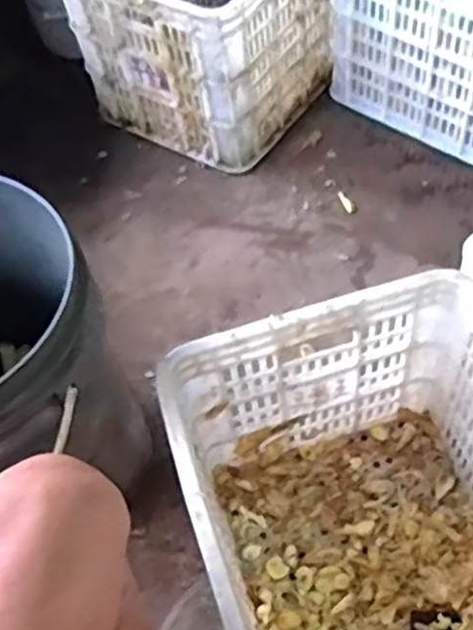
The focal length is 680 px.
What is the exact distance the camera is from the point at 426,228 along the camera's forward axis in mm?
1194

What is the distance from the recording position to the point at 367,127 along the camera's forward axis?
4.434 ft

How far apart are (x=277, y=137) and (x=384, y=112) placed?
0.685ft

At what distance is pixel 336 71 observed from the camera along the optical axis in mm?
1389

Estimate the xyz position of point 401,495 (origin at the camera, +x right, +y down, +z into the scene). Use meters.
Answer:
(0.220, 0.239, 0.858)

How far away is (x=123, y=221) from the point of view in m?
1.25

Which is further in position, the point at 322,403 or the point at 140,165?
the point at 140,165

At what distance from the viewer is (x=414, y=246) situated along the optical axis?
1173 mm

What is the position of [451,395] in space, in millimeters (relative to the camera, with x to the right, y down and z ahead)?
(274, 101, 832)

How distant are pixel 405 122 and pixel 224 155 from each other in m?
0.35

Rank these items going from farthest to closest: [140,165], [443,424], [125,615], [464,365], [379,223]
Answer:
[140,165] > [379,223] > [443,424] > [464,365] > [125,615]

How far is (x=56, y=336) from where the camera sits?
2.109ft

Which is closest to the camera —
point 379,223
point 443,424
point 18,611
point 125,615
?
point 18,611

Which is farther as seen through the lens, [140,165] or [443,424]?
[140,165]

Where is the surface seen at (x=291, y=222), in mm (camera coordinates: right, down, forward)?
(100, -154, 1218)

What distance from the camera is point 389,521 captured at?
0.83m

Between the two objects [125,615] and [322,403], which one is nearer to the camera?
[125,615]

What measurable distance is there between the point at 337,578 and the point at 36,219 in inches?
21.22

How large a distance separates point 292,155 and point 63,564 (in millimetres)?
1043

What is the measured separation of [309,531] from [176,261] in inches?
20.72

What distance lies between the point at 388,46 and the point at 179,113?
38.2 cm

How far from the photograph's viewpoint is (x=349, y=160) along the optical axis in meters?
1.30

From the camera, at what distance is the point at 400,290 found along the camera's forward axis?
28.54 inches
